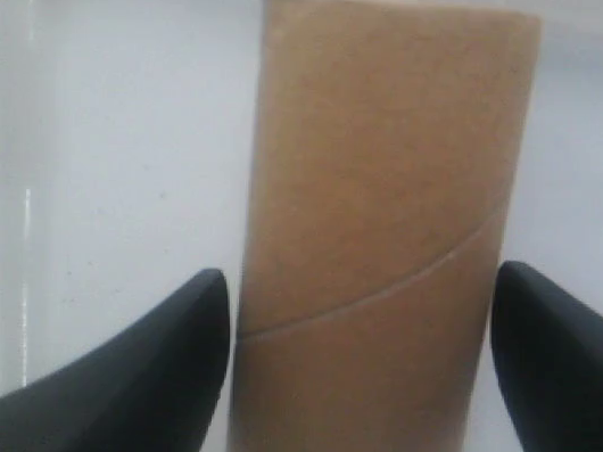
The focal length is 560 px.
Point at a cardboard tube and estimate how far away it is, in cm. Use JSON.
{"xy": [394, 104], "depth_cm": 8.7}
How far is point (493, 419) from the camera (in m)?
0.15
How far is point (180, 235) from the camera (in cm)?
14.4
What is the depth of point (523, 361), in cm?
10.2
